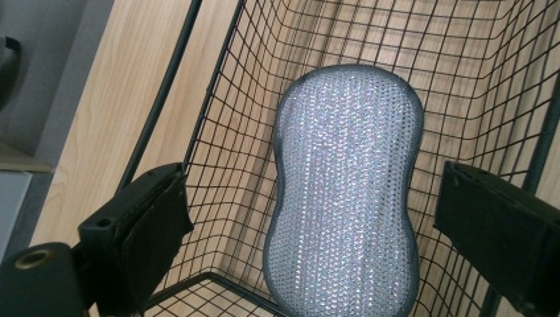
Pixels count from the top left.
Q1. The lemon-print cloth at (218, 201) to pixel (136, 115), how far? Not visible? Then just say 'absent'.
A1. absent

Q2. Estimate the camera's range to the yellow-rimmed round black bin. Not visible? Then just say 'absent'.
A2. absent

